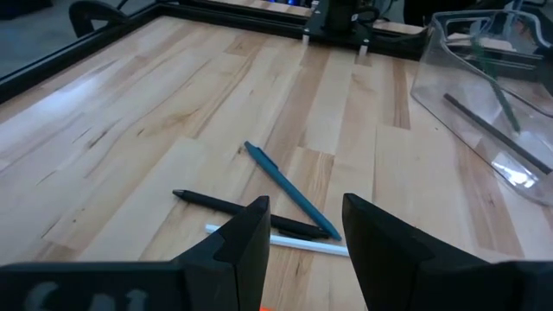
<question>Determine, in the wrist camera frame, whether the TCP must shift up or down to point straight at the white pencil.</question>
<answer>down</answer>
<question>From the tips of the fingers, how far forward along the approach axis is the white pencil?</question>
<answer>approximately 9.9 cm</answer>
